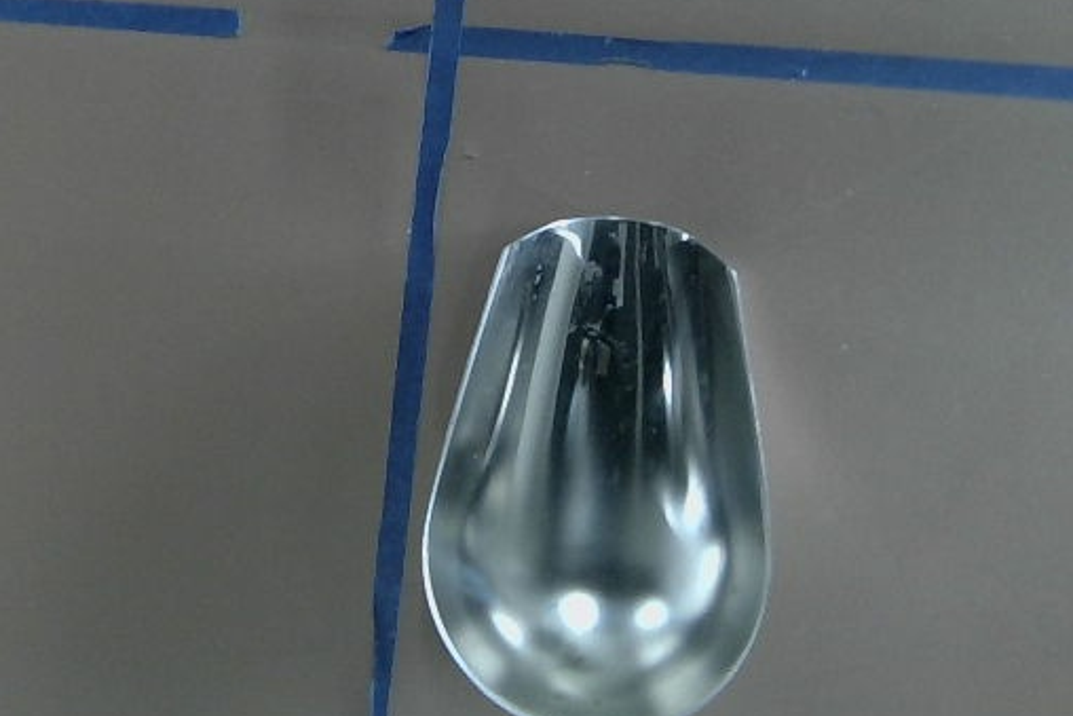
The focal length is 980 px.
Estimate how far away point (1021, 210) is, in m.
0.29
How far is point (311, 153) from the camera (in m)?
0.33
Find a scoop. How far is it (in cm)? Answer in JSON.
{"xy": [596, 529], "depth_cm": 29.9}
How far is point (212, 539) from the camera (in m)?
0.34
